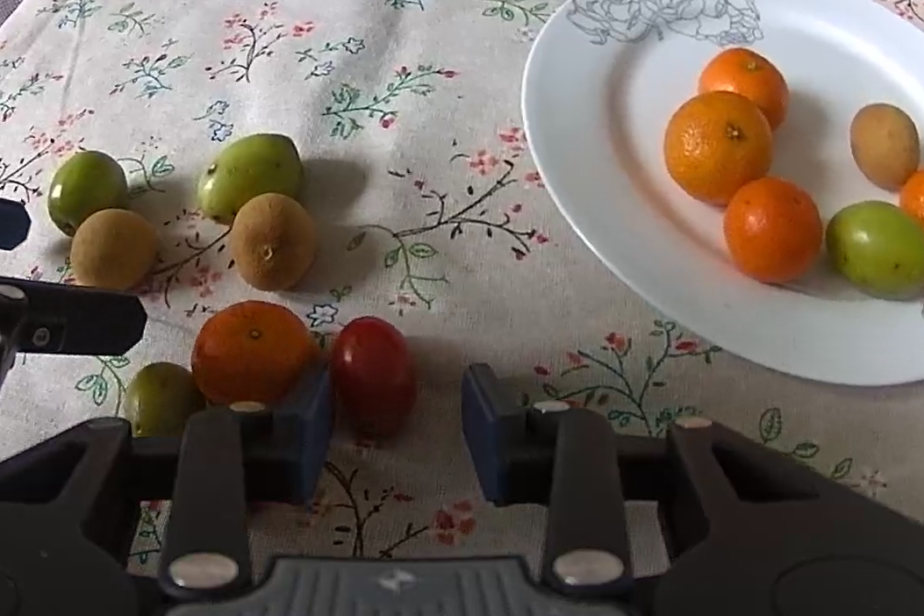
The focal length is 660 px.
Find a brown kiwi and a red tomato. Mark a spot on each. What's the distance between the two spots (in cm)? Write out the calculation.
Brown kiwi: pixel (274, 231), depth ≈ 19.1 cm
Red tomato: pixel (371, 365), depth ≈ 16.0 cm
Gap across the image ≈ 4.4 cm
Depth gap = 19.1 − 16.0 = 3.1 cm
Distance = √(gap across the image² + depth gap²) = √(4.4² + 3.1²) = 5.4 cm
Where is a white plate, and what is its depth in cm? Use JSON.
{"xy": [615, 60], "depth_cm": 23.2}
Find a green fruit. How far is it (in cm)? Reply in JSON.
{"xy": [878, 247], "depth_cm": 14.7}
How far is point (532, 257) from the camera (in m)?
0.197
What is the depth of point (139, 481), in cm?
8.6
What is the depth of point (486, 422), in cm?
10.5
